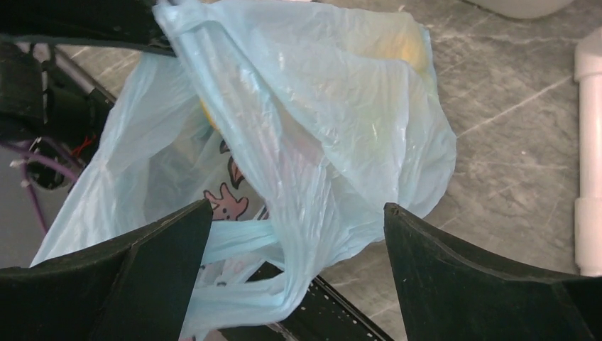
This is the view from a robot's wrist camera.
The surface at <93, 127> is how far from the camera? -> Approx. 39.9 centimetres.
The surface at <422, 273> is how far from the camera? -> Approx. 9.8 centimetres.
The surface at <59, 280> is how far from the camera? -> Approx. 6.0 centimetres.
